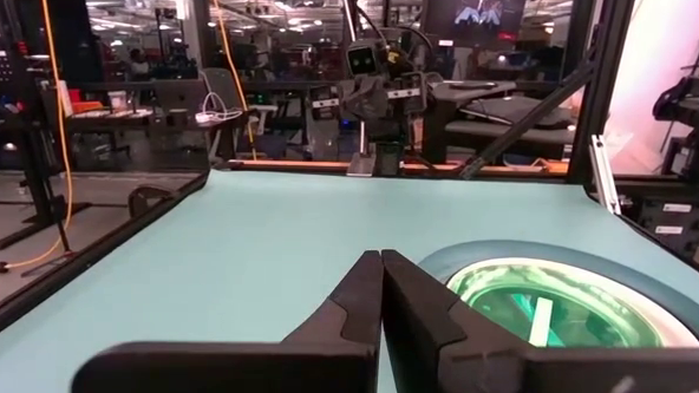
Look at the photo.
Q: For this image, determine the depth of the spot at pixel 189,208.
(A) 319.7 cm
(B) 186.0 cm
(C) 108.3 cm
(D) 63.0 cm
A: D
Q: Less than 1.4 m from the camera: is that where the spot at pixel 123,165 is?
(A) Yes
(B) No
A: B
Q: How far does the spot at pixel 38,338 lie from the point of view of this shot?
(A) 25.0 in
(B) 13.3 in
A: B
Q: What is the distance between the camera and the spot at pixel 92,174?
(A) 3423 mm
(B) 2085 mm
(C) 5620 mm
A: A
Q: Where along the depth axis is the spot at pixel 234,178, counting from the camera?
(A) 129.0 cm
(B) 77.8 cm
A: B
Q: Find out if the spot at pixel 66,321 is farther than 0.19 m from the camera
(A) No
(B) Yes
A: B
